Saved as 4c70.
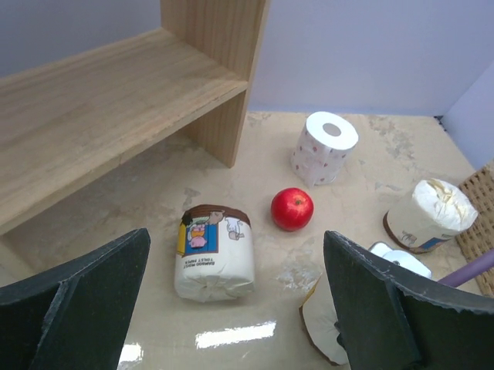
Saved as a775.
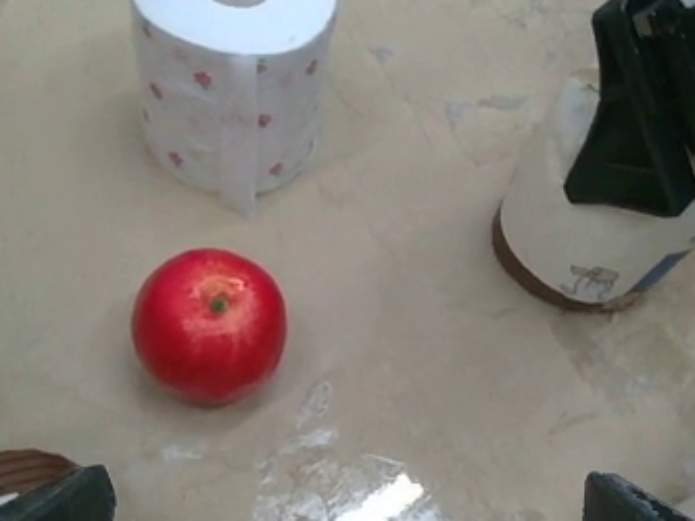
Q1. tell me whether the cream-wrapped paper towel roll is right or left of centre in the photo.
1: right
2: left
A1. 2

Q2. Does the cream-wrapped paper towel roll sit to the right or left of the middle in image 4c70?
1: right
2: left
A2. 1

